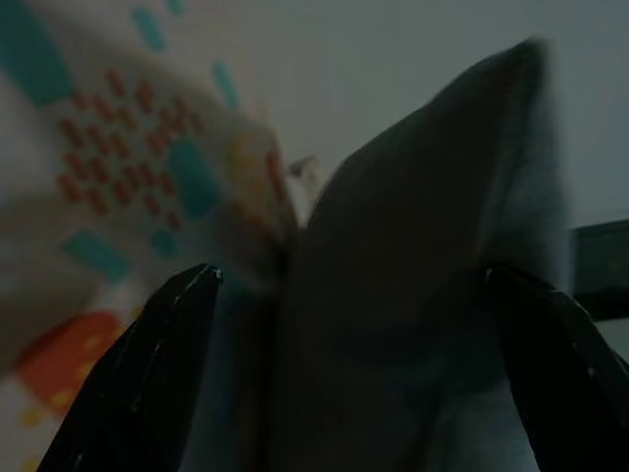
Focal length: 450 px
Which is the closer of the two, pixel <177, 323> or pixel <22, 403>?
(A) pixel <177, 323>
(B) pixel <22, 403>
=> A
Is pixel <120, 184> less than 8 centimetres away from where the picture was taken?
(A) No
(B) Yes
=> A
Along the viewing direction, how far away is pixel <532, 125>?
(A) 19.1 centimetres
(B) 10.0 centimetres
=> B
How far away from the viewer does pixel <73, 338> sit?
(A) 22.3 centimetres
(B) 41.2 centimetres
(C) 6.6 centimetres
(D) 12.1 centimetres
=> D
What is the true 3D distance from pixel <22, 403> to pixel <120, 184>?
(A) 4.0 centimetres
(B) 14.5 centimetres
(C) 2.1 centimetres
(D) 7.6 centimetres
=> D
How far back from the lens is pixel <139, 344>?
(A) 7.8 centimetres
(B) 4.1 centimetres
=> A
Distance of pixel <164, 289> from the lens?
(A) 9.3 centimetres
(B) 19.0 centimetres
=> A
